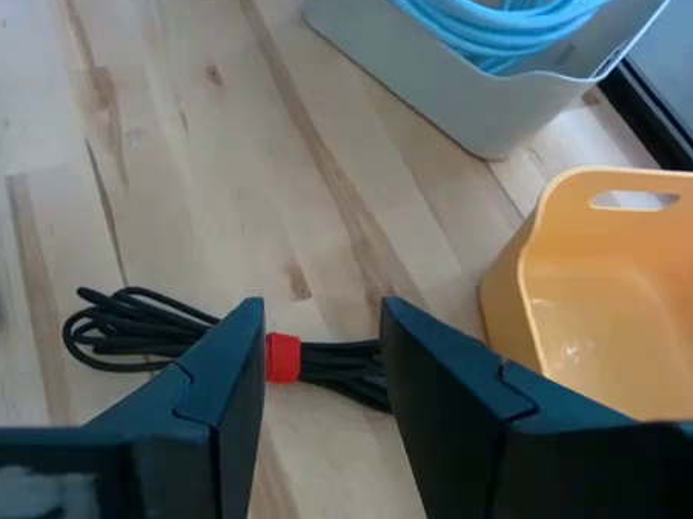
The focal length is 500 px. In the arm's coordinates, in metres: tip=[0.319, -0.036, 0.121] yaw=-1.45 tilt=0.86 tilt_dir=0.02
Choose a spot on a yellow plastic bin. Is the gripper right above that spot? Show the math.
Yellow plastic bin: pixel (632, 294)
Going straight down, the gripper lands at: (274, 418)
Error right in the picture: about 0.206 m
Error up in the picture: about 0.074 m
Picture right, in the arm's axes = (cos(yaw), sin(yaw)) = (cos(-1.45), sin(-1.45)) = (0.121, -0.993)
Picture up, in the arm's axes = (-sin(yaw), cos(yaw)) = (0.993, 0.121)
Move = error right * picture right + error up * picture up = 0.206 * (0.121, -0.993) + 0.074 * (0.993, 0.121) = (0.098, -0.196) m
Goal = tip + move = (0.319, -0.036) + (0.098, -0.196) = (0.417, -0.232) m
Length of the move = sqrt(0.098^2 + (-0.196)^2) = 0.219 m
Lined up (within 0.02 m)? 0.219 >= 0.02, so no
